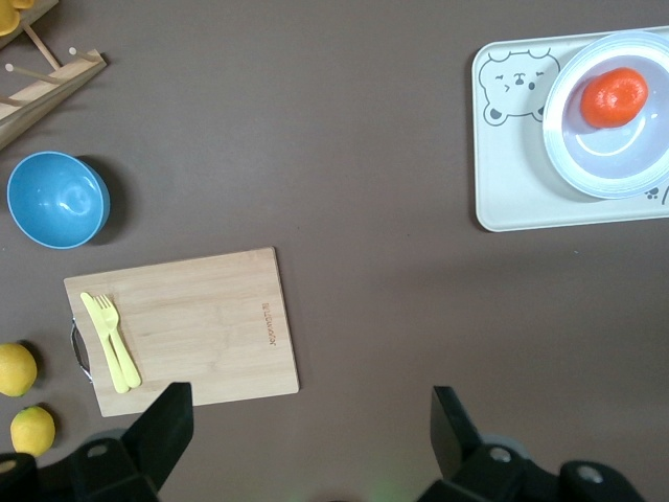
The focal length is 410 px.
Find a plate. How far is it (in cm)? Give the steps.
Location: (584, 173)
Edges: (605, 37), (605, 198)
Size in pixels = 198 - 37 = 161 px
True size ≈ 22.3 cm
Distance = focal length * true size / size in pixels = 410 * 22.3 / 161 = 56.8 cm
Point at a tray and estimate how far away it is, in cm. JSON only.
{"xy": [512, 188], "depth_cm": 60.3}
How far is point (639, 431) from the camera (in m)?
0.68
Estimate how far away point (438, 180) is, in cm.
60.5
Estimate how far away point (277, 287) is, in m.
0.62
